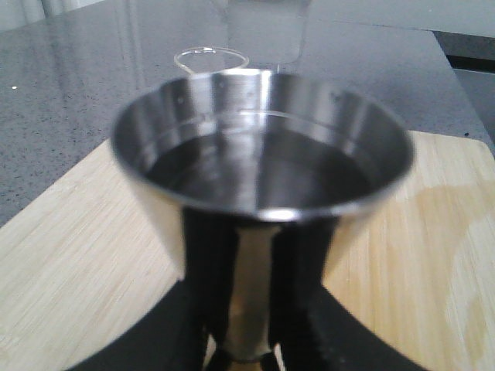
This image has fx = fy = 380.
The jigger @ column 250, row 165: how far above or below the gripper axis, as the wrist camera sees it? 0.038 metres up
